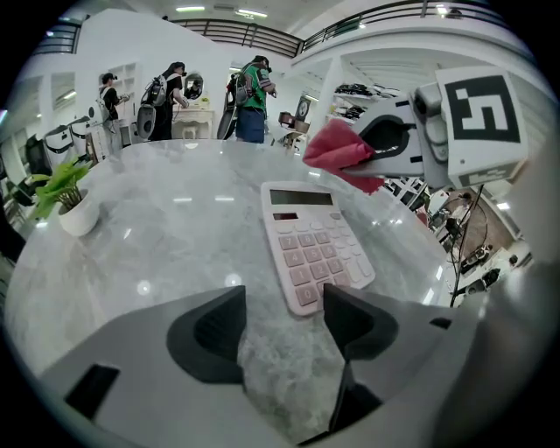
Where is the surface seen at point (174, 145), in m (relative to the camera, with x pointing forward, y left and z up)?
(0.313, 0.348, 0.246)

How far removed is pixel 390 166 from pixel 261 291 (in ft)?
0.60

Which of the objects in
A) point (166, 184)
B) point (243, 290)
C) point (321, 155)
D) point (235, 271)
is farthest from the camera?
point (166, 184)

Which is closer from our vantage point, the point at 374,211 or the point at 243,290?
the point at 243,290

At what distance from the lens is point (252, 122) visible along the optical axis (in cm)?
138.3

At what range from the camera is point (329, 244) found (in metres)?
0.14

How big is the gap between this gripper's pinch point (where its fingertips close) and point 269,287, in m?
0.02

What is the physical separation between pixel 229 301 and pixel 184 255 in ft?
0.26

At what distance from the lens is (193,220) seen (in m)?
0.14

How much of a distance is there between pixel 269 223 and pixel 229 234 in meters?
0.05

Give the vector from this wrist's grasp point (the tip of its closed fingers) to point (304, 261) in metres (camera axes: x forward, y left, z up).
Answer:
(0.012, -0.012, 0.017)

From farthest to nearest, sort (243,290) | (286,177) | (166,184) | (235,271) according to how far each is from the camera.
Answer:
(286,177), (166,184), (235,271), (243,290)

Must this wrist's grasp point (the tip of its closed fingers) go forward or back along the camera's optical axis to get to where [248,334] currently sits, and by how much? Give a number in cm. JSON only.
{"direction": "back", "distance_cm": 3.0}

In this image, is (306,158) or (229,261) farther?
(306,158)

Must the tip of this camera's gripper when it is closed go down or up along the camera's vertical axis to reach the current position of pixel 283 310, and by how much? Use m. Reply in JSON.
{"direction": "down", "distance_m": 0.021}

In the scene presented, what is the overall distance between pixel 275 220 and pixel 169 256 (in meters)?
0.12

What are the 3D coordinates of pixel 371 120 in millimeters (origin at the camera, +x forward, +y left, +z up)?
(116, -104, 122)

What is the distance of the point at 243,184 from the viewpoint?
0.23 meters

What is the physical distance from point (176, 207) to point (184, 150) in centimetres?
27.0

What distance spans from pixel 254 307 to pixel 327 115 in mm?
3065

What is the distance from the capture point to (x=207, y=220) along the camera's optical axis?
0.15 m

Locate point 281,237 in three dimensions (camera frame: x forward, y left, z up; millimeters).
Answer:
(131, 3, -15)

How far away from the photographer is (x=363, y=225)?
0.24 meters

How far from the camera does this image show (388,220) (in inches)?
11.86

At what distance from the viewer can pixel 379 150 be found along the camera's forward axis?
15.2cm

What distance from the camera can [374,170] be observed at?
12.9 cm

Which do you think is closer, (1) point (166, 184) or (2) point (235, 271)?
(2) point (235, 271)
